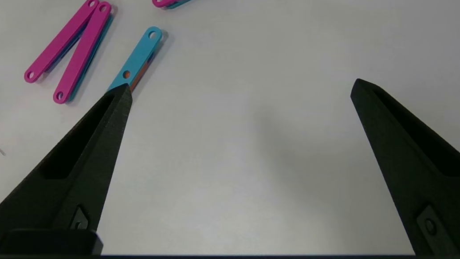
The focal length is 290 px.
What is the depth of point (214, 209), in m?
0.249
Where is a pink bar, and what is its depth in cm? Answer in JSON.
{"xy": [92, 33], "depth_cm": 33.0}
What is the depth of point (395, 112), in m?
0.098
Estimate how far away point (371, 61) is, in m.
0.250
